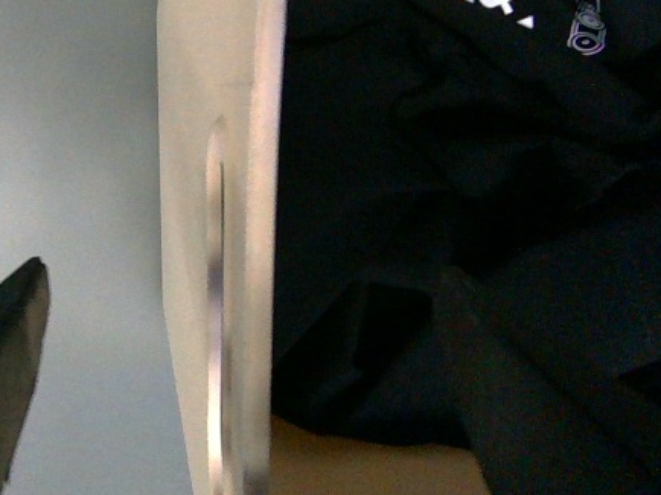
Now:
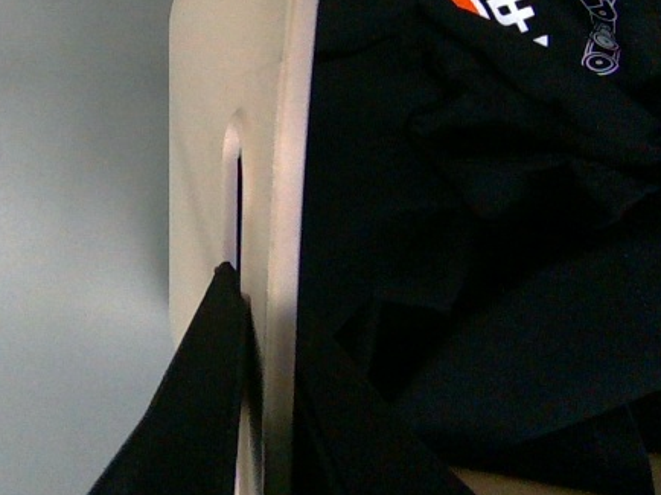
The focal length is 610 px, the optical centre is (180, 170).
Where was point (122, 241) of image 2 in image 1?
[103, 208]
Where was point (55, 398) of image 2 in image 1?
hidden
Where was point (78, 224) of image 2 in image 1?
[51, 190]
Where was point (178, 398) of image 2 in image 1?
on the gripper
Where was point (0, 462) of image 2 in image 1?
out of view
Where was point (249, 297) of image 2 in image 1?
on the gripper
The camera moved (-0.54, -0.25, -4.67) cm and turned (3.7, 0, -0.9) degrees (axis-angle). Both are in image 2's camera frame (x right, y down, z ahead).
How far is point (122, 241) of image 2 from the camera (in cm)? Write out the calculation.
In image 1: (103, 208)
Lens distortion: small
With the camera's turn undone = (103, 208) rotated by (-3.7, 0, 0.9) degrees = (102, 247)
Shift in x = 102 − 122 = -20 px
Pixels from centre = 102 − 180 = -78 px
Depth = (focal length × move right − pixels from centre × move ahead) / shift = (610 × (-0.54) − (-78) × (-4.67)) / (-20) = (-329.4 − 364.26) / (-20) = -693.66 / (-20) = 34.7 cm
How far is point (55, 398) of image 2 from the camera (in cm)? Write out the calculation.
In image 1: hidden, so can't triangulate
Estimated depth ≈ 34.2 cm
